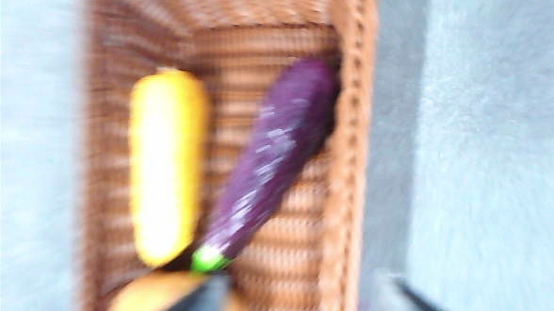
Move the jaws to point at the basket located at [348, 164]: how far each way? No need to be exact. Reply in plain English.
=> I'd say 2 cm to the right and 1 cm up.
